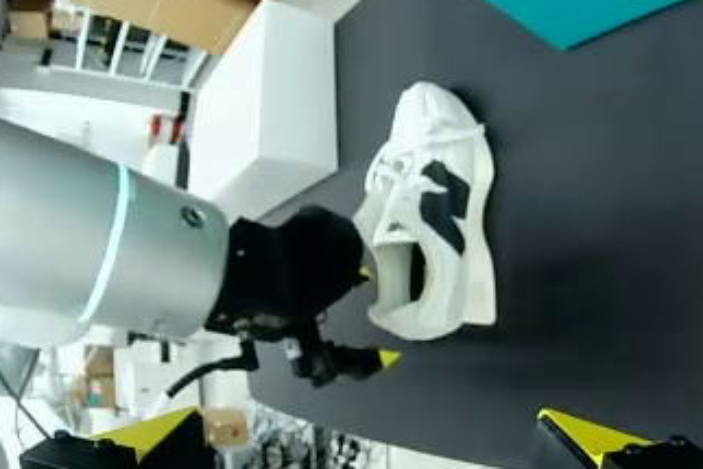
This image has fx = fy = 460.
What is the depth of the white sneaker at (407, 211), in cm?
47.4
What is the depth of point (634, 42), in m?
0.341
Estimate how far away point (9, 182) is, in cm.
16.8
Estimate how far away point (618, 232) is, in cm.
35.7
